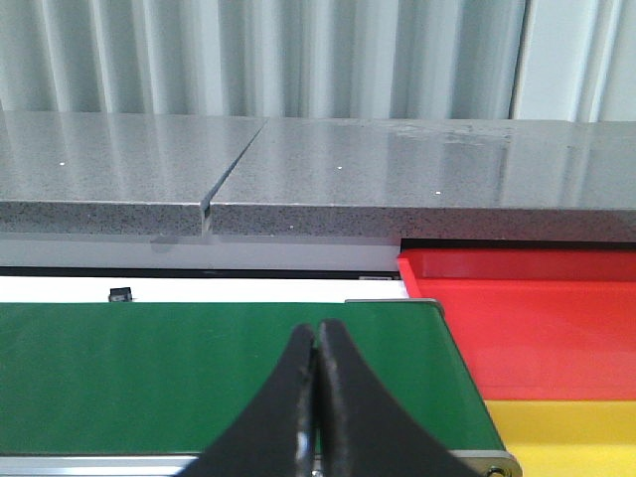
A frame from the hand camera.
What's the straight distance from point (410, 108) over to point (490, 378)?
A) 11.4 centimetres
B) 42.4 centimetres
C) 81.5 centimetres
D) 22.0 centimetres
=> C) 81.5 centimetres
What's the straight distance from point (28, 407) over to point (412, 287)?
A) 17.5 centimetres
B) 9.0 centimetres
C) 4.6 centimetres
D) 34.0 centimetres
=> D) 34.0 centimetres
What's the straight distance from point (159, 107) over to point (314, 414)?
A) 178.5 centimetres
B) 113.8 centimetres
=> B) 113.8 centimetres
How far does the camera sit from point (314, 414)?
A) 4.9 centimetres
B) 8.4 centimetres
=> B) 8.4 centimetres
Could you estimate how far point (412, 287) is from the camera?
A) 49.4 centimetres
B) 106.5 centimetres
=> A) 49.4 centimetres
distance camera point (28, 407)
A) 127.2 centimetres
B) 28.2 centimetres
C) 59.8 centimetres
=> B) 28.2 centimetres
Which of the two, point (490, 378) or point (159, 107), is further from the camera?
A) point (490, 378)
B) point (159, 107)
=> B) point (159, 107)
